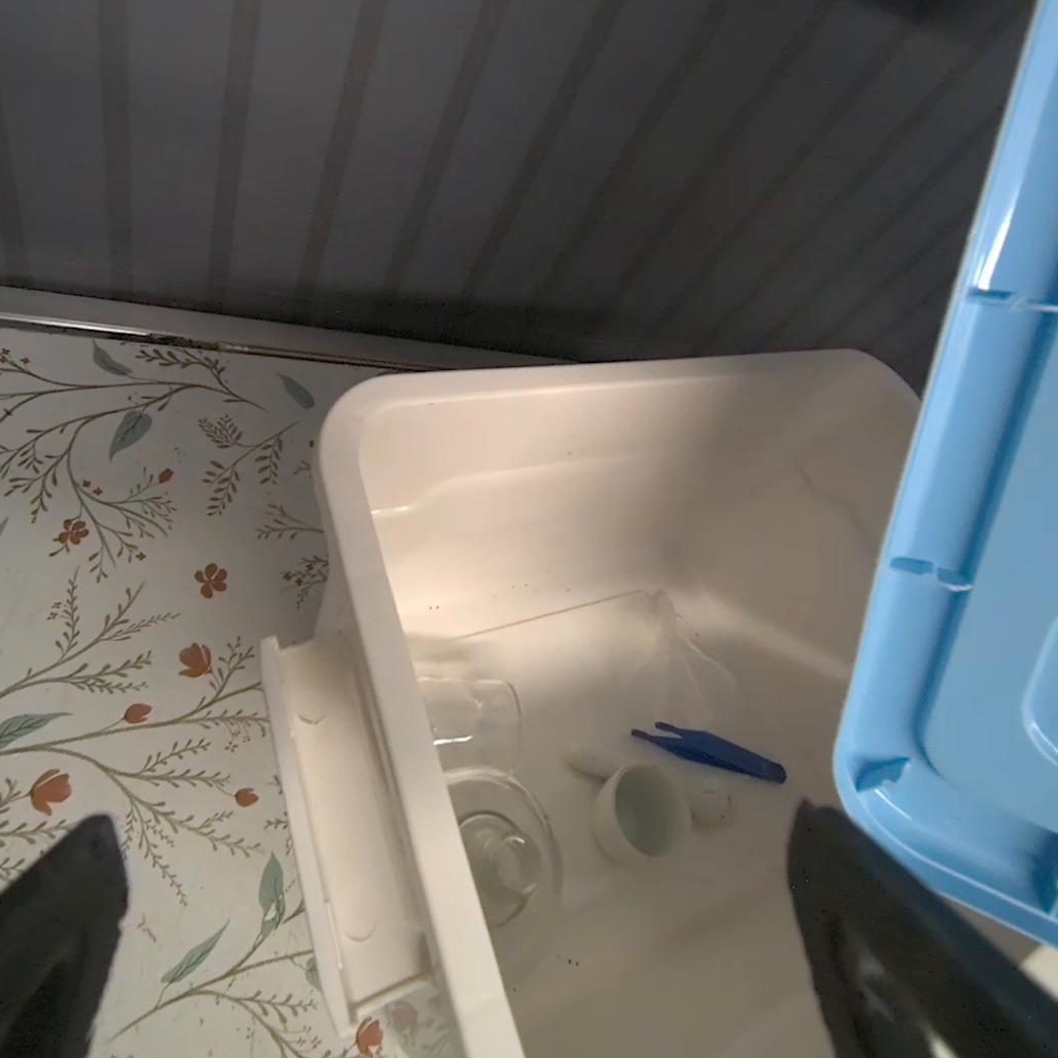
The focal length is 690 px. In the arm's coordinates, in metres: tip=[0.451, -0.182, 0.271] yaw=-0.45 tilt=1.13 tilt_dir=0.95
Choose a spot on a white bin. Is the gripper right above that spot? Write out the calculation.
White bin: at (529, 495)
Where the gripper would land: (304, 924)
Offset right in the image ≈ 0.096 m
Offset up in the image ≈ 0.171 m
Image right, in the arm's axes = (cos(yaw), sin(yaw)) = (cos(-0.45), sin(-0.45)) = (0.900, -0.435)
Image up, in the arm's axes = (-sin(yaw), cos(yaw)) = (0.435, 0.900)
Move = offset right · image right + offset up · image up = 0.096 · (0.900, -0.435) + 0.171 · (0.435, 0.900) = (0.161, 0.112) m
Target = tip + move = (0.451, -0.182) + (0.161, 0.112) = (0.612, -0.070) m
Length of the move = √(0.161² + 0.112²) = 0.196 m
Lined up (within 0.02 m)? 0.196 ≥ 0.02, so no
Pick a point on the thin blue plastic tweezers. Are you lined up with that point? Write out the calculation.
Thin blue plastic tweezers: at (691, 745)
Where the gripper would land: (304, 924)
Offset right in the image ≈ 0.232 m
Offset up in the image ≈ 0.092 m
Image right, in the arm's axes = (cos(yaw), sin(yaw)) = (cos(-0.45), sin(-0.45)) = (0.900, -0.435)
Image up, in the arm's axes = (-sin(yaw), cos(yaw)) = (0.435, 0.900)
Move = offset right · image right + offset up · image up = 0.232 · (0.900, -0.435) + 0.092 · (0.435, 0.900) = (0.249, -0.018) m
Target = tip + move = (0.451, -0.182) + (0.249, -0.018) = (0.700, -0.200) m
Length of the move = √(0.249² + (-0.018)²) = 0.250 m
Lined up (within 0.02 m)? 0.250 ≥ 0.02, so no
